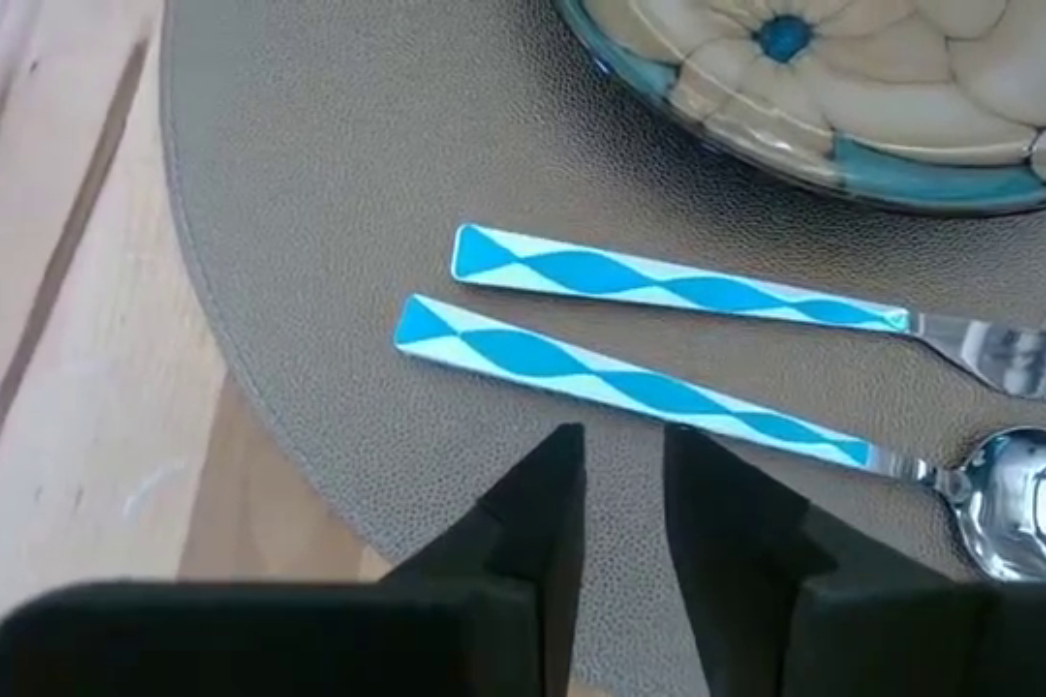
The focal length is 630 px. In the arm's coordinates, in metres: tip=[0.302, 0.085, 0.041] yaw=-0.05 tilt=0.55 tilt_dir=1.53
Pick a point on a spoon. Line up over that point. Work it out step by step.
Spoon: at (628, 380)
Spot straight below the gripper: (610, 460)
Error right in the image ≈ 0.004 m
Error up in the image ≈ 0.020 m
Image right, in the arm's axes = (cos(yaw), sin(yaw)) = (cos(-0.05), sin(-0.05)) = (0.999, -0.050)
Image up, in the arm's axes = (-sin(yaw), cos(yaw)) = (0.050, 0.999)
Move = error right × image right + error up × image up = 0.004 × (0.999, -0.050) + 0.020 × (0.050, 0.999) = (0.005, 0.020) m
New position = tip + move = (0.302, 0.085) + (0.005, 0.020) = (0.307, 0.105) m
Length of the move = √(0.005² + 0.020²) = 0.021 m
Already lined up (within 0.02 m)? 0.021 ≥ 0.02, so no
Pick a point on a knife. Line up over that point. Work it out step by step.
Knife: at (688, 291)
Spot straight below the gripper: (610, 460)
Error right in the image ≈ 0.021 m
Error up in the image ≈ 0.044 m
Image right, in the arm's axes = (cos(yaw), sin(yaw)) = (cos(-0.05), sin(-0.05)) = (0.999, -0.050)
Image up, in the arm's axes = (-sin(yaw), cos(yaw)) = (0.050, 0.999)
Move = error right × image right + error up × image up = 0.021 × (0.999, -0.050) + 0.044 × (0.050, 0.999) = (0.023, 0.043) m
New position = tip + move = (0.302, 0.085) + (0.023, 0.043) = (0.325, 0.128) m
Length of the move = √(0.023² + 0.043²) = 0.049 m
Already lined up (within 0.02 m)? 0.049 ≥ 0.02, so no
